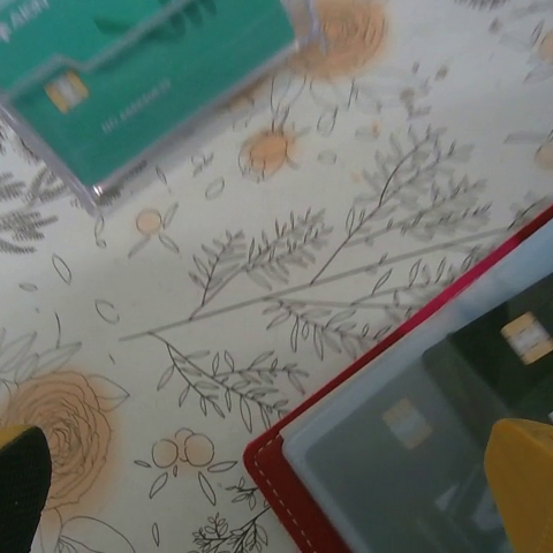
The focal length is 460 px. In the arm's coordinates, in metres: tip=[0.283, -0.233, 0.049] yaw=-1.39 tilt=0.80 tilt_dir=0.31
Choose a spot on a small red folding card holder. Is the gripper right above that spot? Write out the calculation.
Small red folding card holder: pixel (296, 507)
Going straight down, the gripper lands at: (282, 444)
Error right in the picture ≈ 0.002 m
Error up in the picture ≈ -0.017 m
Picture right, in the arm's axes = (cos(yaw), sin(yaw)) = (cos(-1.39), sin(-1.39)) = (0.180, -0.984)
Picture up, in the arm's axes = (-sin(yaw), cos(yaw)) = (0.984, 0.180)
Move = error right · picture right + error up · picture up = 0.002 · (0.180, -0.984) + (-0.017) · (0.984, 0.180) = (-0.016, -0.005) m
New position = tip + move = (0.283, -0.233) + (-0.016, -0.005) = (0.267, -0.238) m
Length of the move = √((-0.016)² + (-0.005)²) = 0.017 m
Lined up (within 0.02 m)? 0.017 < 0.02, so yes
